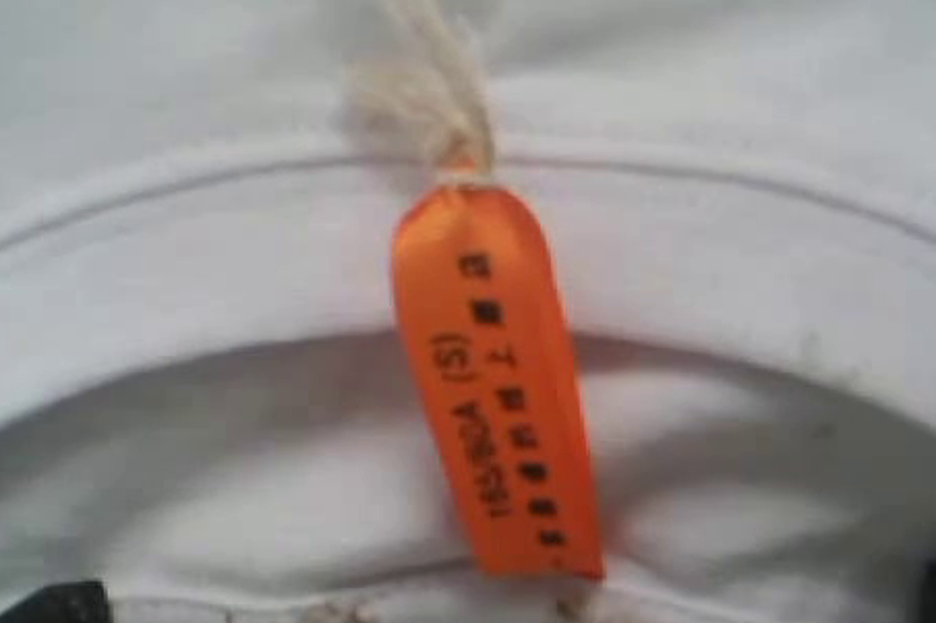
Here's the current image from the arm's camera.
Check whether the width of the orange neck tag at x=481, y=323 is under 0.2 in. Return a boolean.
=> False
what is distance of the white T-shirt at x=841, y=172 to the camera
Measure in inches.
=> Roughly 3.9 in.
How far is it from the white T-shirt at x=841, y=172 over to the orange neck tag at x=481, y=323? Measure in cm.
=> Roughly 3.8 cm.
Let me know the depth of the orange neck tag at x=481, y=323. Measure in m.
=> Roughly 0.099 m.
